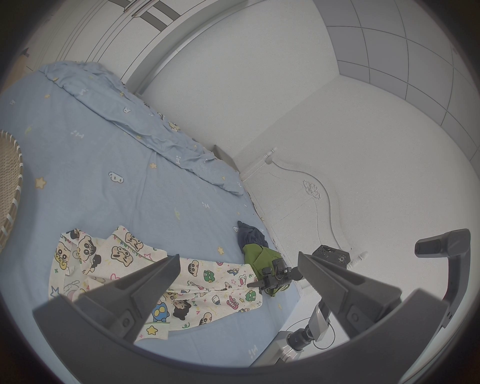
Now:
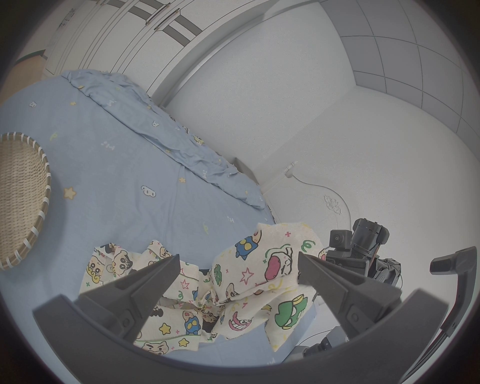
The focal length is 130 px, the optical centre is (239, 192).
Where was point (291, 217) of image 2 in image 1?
[271, 203]
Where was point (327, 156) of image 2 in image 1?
[306, 142]
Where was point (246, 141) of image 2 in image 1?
[226, 128]
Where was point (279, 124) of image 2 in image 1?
[259, 110]
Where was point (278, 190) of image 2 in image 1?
[257, 176]
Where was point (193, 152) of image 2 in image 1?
[166, 138]
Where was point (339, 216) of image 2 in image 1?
[318, 201]
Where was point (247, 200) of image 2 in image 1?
[225, 186]
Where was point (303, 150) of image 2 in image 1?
[283, 137]
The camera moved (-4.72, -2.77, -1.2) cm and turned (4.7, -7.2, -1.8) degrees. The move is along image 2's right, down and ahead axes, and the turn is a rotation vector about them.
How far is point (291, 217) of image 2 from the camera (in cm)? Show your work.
Match in image 1: (271, 203)
Lens distortion: small
Corrected for the turn = (271, 203) rotated by (-4.7, 7.2, 1.8) degrees = (289, 216)
Disparity in x = 289 − 291 = -2 px, too small to triangulate
Depth ≈ 122.9 cm
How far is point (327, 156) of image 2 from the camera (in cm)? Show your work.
Match in image 1: (306, 142)
Lens distortion: too large to triangulate
Depth ≈ 127.6 cm
